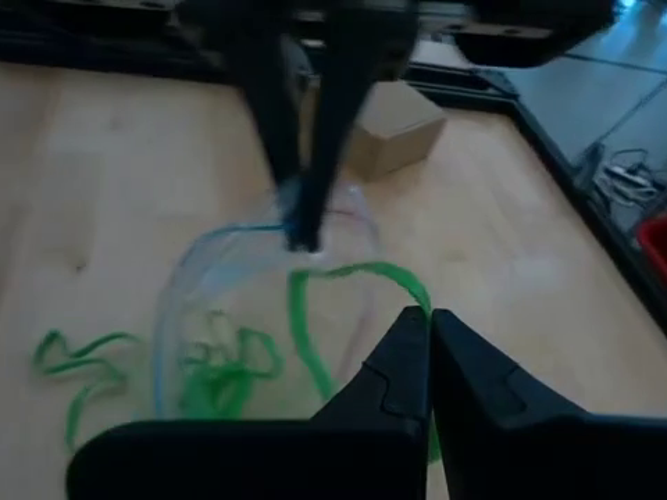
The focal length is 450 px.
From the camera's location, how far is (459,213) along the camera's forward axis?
1.442ft

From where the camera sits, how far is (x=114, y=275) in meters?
0.319

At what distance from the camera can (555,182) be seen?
516 millimetres

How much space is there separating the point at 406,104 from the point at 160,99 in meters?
0.239

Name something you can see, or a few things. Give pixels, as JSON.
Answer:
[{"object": "green band", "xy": [382, 268]}]

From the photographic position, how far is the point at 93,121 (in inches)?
16.20

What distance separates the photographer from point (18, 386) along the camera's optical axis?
262mm

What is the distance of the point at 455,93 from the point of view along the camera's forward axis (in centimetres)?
56.2

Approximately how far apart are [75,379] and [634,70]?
400.5 centimetres

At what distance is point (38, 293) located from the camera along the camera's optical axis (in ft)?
0.982

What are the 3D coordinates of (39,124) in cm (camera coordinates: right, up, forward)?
(-24.0, 10.3, 39.5)

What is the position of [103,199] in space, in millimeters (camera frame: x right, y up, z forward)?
(-172, 38, 359)

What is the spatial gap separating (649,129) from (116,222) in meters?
3.081

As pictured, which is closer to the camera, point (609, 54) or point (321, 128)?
point (321, 128)

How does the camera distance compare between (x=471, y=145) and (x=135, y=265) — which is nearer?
(x=135, y=265)

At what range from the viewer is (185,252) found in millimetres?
342

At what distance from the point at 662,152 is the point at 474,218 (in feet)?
8.646
